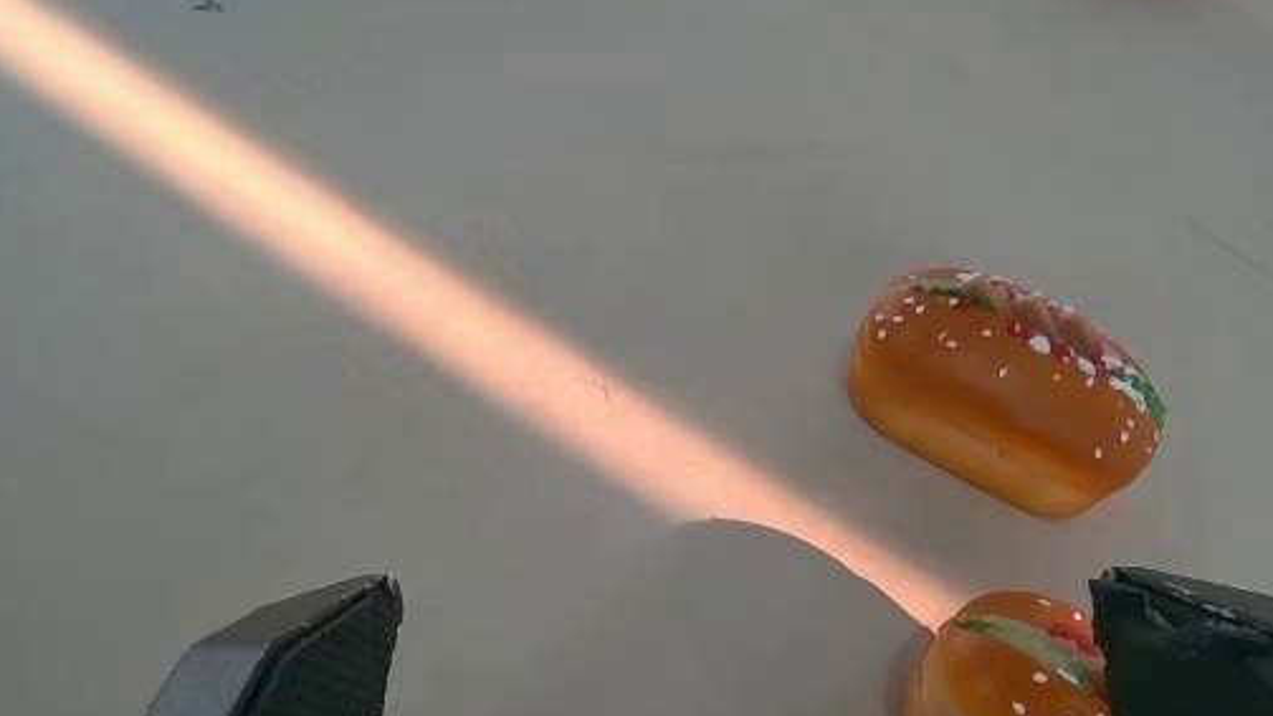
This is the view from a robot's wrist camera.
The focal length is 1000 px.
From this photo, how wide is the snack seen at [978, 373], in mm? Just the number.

48

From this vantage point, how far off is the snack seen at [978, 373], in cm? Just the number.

23.9

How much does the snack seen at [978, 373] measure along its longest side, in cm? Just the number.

7.6

